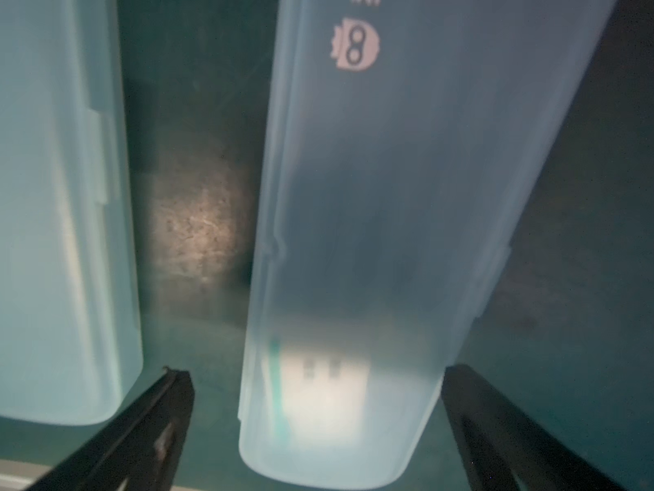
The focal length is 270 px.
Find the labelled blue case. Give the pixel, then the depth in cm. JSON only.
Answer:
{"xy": [388, 191], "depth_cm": 9.4}

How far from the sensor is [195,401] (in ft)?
0.423

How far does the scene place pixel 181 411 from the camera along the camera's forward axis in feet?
0.299

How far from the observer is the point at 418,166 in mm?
92

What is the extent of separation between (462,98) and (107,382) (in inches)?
6.42

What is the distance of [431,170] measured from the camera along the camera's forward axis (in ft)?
0.302

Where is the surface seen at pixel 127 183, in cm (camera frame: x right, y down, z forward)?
(-6.8, -2.0, 8.9)

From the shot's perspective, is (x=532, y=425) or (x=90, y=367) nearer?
(x=532, y=425)

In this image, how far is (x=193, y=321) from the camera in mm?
112

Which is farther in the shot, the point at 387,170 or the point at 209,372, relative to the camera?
the point at 209,372

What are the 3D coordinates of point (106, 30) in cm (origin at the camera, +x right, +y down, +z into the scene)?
(-6.2, -5.6, 7.2)

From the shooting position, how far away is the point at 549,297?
11.4cm

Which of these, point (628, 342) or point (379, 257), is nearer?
point (379, 257)

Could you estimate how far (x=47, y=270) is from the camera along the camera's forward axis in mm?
93

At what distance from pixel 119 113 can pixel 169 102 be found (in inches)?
0.63

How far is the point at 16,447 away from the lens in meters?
0.138

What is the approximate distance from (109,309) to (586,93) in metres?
0.174

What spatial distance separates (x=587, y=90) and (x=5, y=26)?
0.168 metres
